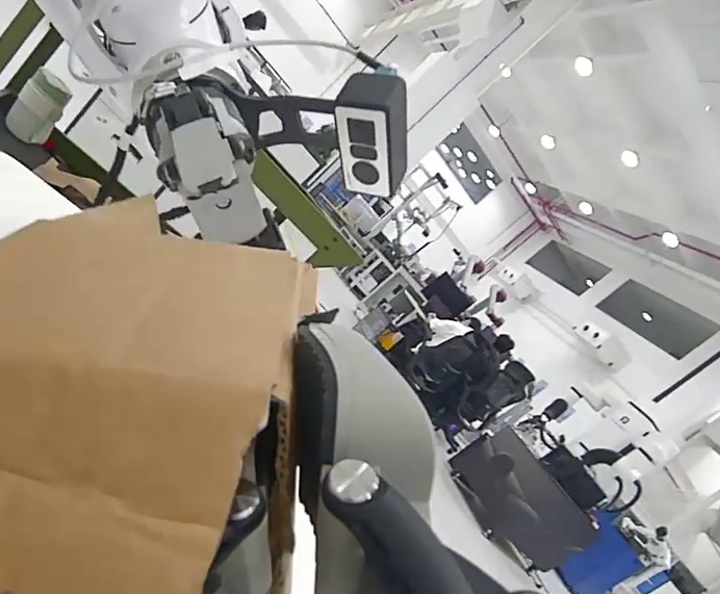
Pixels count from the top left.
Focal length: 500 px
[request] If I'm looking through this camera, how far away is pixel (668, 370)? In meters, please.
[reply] 6.484 m
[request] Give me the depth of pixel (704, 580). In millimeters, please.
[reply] 5619 mm
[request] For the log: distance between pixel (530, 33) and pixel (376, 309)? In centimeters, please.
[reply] 288.7 cm
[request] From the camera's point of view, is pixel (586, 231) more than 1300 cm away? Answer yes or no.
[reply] no
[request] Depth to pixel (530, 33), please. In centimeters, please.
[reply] 496.8 cm
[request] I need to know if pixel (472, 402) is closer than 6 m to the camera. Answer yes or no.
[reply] yes
